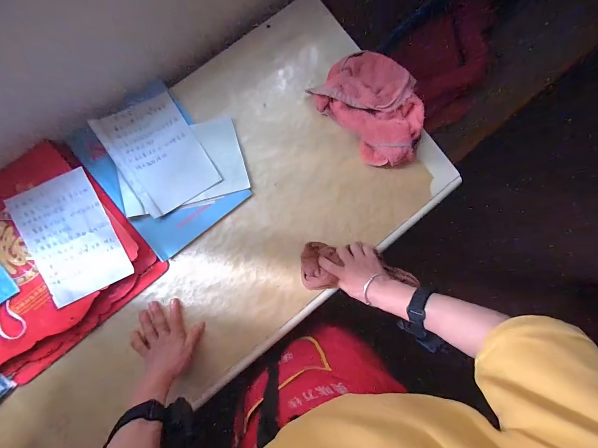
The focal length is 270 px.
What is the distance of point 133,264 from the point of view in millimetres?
477

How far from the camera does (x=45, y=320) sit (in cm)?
46.3

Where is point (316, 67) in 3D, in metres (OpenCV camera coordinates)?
(0.036, -0.321, 0.550)

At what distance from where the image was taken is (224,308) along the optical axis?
1.700 feet

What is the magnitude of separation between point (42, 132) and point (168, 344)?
1.392 feet

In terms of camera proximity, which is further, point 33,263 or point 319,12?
point 319,12

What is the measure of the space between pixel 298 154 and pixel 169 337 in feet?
1.399

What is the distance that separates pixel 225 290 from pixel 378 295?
0.937 feet

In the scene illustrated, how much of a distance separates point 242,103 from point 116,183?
11.06 inches

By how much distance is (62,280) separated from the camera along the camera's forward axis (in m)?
0.464

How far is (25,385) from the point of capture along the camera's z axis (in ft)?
1.626

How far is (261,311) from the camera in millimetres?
527

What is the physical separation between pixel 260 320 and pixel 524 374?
0.401 metres

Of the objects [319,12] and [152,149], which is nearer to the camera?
[152,149]

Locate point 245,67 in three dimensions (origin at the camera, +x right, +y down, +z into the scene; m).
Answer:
(-0.107, -0.315, 0.541)

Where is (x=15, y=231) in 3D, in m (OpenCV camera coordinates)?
(-0.488, 0.013, 0.463)

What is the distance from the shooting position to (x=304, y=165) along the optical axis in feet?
1.774

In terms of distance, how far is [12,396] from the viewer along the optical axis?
0.484 m

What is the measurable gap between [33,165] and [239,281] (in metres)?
0.410

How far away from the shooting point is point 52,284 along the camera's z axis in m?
0.462

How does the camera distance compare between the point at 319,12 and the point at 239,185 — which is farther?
the point at 319,12
